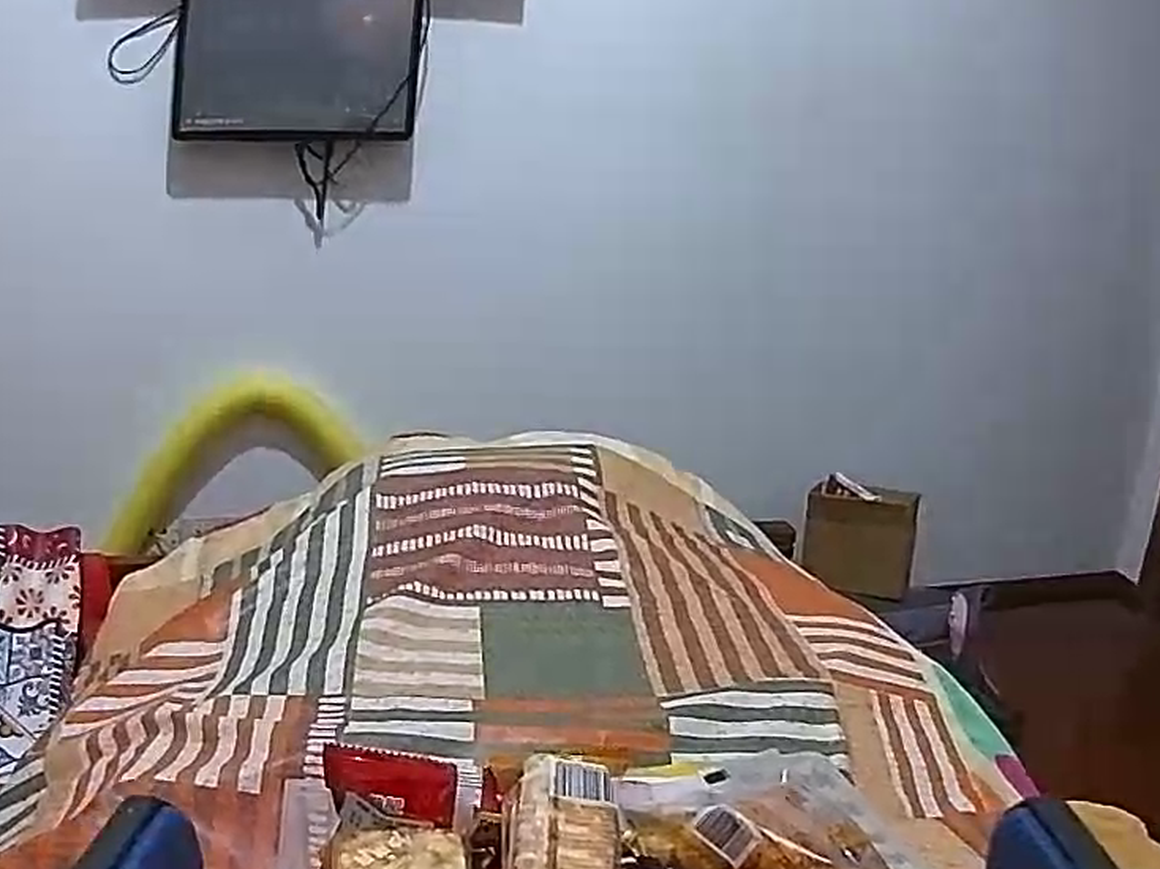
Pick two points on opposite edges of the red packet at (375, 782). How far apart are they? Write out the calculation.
Physical size ≈ 5.2 cm
Endpoints: (323, 773), (457, 797)
Size in pixels = sqrt((457 - 323)^2 + (797 - 773)^2) = 136 px
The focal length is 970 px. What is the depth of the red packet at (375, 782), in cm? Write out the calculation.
Distance from the camera = focal length * physical size / size in pixels = 970 * 5.2 / 136 = 37.1 cm
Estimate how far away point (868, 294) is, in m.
1.889
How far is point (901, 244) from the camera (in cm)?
186.8
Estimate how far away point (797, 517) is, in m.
2.017
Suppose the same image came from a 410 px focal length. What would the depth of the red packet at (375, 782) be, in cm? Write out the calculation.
Distance from the camera = focal length * physical size / size in pixels = 410 * 5.2 / 136 = 15.7 cm
